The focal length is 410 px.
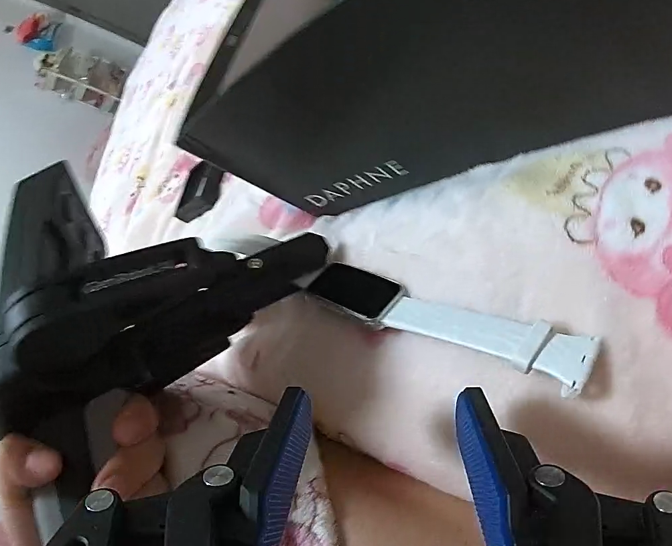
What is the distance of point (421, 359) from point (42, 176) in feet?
0.617

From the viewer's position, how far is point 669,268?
105 millimetres

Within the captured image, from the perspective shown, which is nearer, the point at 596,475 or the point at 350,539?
the point at 596,475

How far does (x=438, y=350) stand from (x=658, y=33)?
14.9cm

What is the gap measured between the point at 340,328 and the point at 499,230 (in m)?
0.089

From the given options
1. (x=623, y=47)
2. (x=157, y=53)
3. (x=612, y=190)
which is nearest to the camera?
(x=623, y=47)

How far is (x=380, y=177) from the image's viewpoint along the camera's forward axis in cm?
20.7

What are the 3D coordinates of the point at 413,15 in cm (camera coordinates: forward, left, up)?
(11.8, -2.3, 8.7)

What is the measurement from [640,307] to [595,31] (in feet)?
0.313

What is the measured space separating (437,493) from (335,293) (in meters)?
0.103

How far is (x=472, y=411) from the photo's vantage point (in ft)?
0.329

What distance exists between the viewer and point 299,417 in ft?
0.355

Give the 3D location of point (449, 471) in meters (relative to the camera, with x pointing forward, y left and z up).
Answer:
(0.143, -0.043, -0.077)

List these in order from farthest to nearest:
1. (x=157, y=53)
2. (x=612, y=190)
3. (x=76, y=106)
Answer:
(x=76, y=106), (x=157, y=53), (x=612, y=190)

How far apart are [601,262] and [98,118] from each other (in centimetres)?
280.6

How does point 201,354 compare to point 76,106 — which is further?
point 76,106

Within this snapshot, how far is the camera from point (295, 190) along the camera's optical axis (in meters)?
0.237

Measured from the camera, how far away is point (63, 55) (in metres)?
1.943

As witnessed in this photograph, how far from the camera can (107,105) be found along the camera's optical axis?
7.241 feet

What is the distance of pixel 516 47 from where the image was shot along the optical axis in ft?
0.391

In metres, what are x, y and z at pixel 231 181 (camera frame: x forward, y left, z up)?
(0.392, 0.103, 0.089)

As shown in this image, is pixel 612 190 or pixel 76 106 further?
pixel 76 106

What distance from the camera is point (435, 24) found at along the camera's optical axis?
0.392ft
